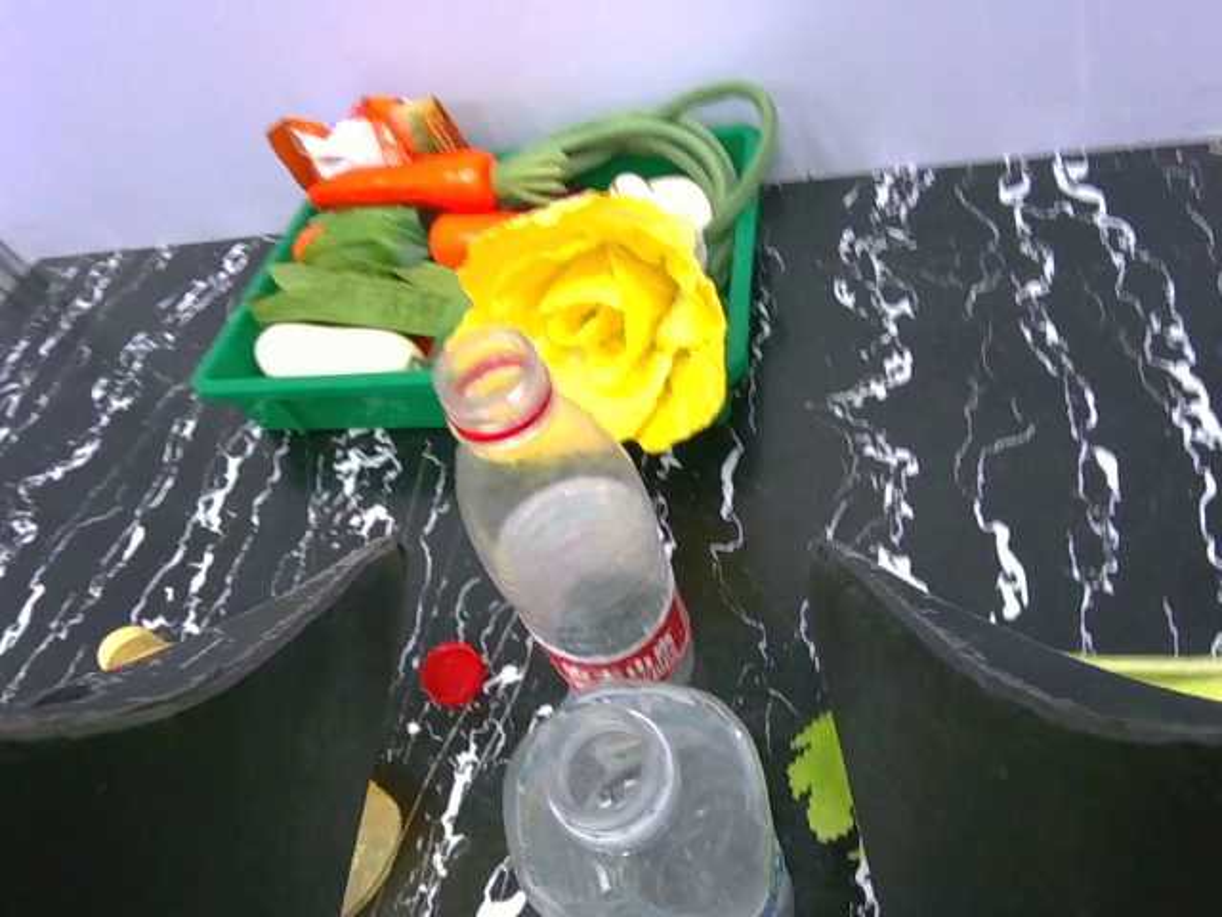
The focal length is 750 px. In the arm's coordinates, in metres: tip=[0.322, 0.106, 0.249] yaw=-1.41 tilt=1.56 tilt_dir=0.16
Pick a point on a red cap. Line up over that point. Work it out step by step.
Red cap: at (451, 673)
Where the gripper would land: (674, 697)
Offset right in the picture ≈ -0.145 m
Offset up in the picture ≈ 0.089 m
Picture right, in the arm's axes = (cos(yaw), sin(yaw)) = (cos(-1.41), sin(-1.41)) = (0.160, -0.987)
Picture up, in the arm's axes = (-sin(yaw), cos(yaw)) = (0.987, 0.160)
Move = offset right × picture right + offset up × picture up = -0.145 × (0.160, -0.987) + 0.089 × (0.987, 0.160) = (0.065, 0.157) m
Goal = tip + move = (0.322, 0.106) + (0.065, 0.157) = (0.387, 0.263) m
Distance to move = √(0.065² + 0.157²) = 0.170 m
Lined up before moving (within 0.02 m)? 0.170 ≥ 0.02, so no
